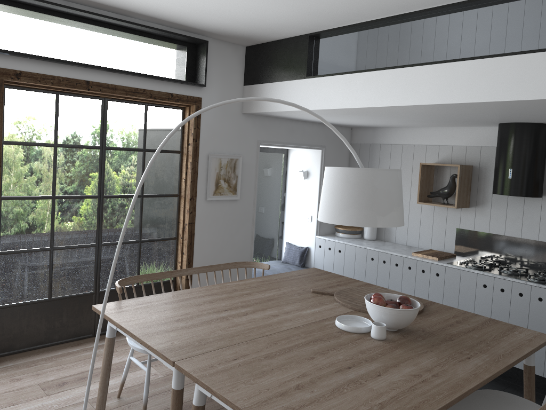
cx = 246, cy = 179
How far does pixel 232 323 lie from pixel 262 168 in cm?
350

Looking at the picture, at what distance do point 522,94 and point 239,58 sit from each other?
2.76m

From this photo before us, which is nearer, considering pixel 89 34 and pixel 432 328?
pixel 432 328

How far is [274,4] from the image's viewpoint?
352 centimetres

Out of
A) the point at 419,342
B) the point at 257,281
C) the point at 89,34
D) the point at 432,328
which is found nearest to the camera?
the point at 419,342

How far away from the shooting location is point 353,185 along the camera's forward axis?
91.8 inches

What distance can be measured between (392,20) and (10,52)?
289 centimetres

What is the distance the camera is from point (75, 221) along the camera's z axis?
406 cm

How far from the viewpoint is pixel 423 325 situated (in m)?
2.85

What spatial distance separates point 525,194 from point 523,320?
1.12 m

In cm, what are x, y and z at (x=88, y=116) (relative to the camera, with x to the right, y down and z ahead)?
(-136, -54, 406)

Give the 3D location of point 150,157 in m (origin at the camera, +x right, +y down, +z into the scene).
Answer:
(-0.91, -0.21, 4.48)

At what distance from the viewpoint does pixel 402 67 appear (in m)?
3.56

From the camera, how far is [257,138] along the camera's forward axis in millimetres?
5155

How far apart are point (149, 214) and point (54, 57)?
1.62 m

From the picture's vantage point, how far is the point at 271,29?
422 centimetres

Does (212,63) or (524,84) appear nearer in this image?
(524,84)

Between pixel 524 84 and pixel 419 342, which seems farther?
pixel 524 84

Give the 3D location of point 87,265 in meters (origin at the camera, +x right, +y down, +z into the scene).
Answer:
(-1.39, 0.76, 4.16)

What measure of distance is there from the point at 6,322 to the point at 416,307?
310 centimetres

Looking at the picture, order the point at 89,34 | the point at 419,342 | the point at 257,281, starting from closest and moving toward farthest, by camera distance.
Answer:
the point at 419,342
the point at 257,281
the point at 89,34

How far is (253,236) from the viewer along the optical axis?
5216mm

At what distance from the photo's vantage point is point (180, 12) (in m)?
3.86
